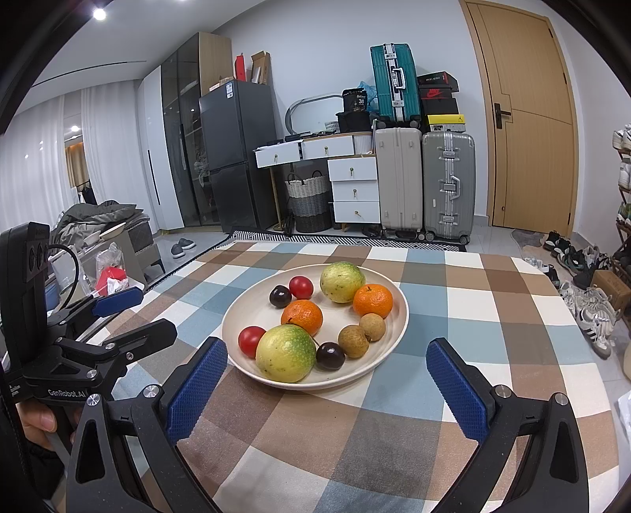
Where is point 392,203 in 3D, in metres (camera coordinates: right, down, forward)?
(0.437, -0.471, 1.532)

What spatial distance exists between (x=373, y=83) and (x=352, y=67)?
0.24 metres

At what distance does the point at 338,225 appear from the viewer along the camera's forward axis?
6.236 feet

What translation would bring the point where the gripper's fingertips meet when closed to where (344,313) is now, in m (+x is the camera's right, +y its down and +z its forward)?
(0.019, 0.009, 0.143)

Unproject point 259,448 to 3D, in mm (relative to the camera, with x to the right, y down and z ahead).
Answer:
(-50, 130, 140)

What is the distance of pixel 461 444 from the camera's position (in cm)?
12.0

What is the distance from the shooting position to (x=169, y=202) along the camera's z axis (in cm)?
252.5

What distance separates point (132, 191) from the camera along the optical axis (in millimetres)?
2343

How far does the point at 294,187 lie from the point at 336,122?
2.057 ft

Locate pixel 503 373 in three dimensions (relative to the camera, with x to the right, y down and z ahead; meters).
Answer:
(0.159, 0.090, 0.161)

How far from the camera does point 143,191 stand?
2511 millimetres

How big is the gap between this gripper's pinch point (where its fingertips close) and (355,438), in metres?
0.09

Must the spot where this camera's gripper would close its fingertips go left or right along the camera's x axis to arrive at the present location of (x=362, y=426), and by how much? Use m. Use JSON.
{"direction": "right", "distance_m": 0.025}

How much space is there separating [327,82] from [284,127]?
0.61 meters

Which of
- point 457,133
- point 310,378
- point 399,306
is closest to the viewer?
point 310,378

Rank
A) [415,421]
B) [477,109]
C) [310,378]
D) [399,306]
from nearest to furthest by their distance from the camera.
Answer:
[415,421]
[310,378]
[399,306]
[477,109]

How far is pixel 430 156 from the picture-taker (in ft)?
4.15

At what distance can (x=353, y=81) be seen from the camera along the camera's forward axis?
151.3 cm

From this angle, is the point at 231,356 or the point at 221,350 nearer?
the point at 221,350

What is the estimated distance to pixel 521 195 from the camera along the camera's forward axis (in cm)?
143.2

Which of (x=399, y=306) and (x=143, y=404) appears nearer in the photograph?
(x=143, y=404)

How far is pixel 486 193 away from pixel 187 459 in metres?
2.19

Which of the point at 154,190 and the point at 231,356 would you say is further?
the point at 154,190

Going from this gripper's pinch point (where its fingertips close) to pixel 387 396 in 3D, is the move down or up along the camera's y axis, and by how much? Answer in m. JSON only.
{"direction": "down", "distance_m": 0.063}

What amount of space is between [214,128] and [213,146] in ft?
0.58

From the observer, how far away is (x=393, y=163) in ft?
4.57

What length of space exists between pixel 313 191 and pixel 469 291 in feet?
5.32
